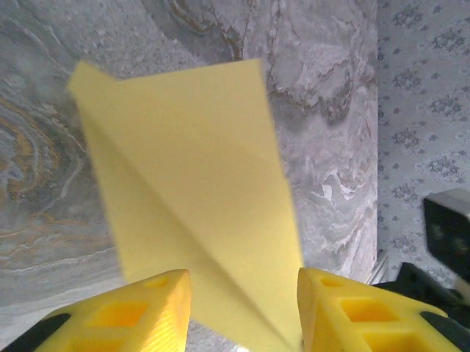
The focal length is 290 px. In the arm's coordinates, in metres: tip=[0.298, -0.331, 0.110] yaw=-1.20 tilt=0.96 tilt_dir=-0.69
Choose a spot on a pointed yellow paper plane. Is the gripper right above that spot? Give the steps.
Pointed yellow paper plane: at (181, 142)
Going straight down, the gripper lands at: (120, 244)
Error right in the image ≈ 0.009 m
Error up in the image ≈ 0.049 m
Image right, in the arm's axes = (cos(yaw), sin(yaw)) = (cos(-1.20), sin(-1.20)) = (0.362, -0.932)
Image up, in the arm's axes = (-sin(yaw), cos(yaw)) = (0.932, 0.362)
Move = error right · image right + error up · image up = 0.009 · (0.362, -0.932) + 0.049 · (0.932, 0.362) = (0.049, 0.009) m
Target = tip + move = (0.298, -0.331) + (0.049, 0.009) = (0.347, -0.322) m
Distance to move = √(0.049² + 0.009²) = 0.050 m
Lined up (within 0.02 m)? 0.050 ≥ 0.02, so no
